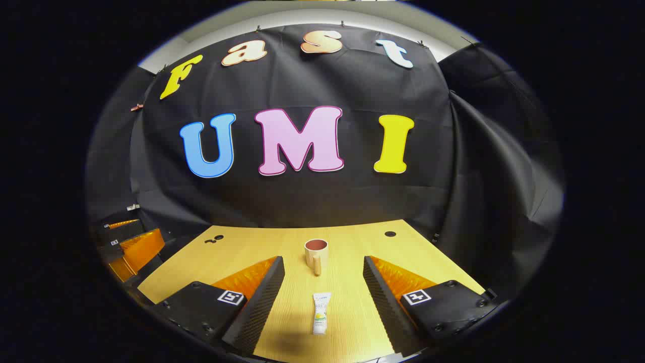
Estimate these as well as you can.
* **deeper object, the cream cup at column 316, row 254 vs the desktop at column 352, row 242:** The desktop.
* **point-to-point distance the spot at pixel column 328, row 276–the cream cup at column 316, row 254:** 9.9 centimeters.
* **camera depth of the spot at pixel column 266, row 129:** 59.9 centimeters.
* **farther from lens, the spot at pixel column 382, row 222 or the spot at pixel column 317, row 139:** The spot at pixel column 382, row 222.
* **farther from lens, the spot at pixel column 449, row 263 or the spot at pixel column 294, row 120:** The spot at pixel column 294, row 120.
